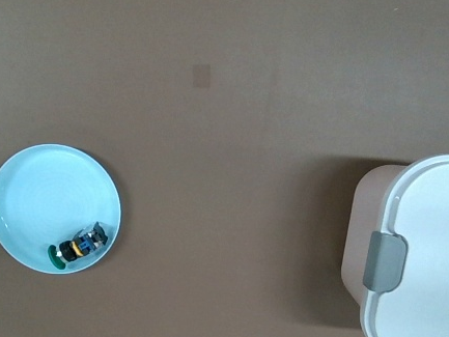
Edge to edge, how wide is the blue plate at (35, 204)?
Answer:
18.6 centimeters.
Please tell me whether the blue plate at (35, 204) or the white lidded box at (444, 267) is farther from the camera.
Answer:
The blue plate.
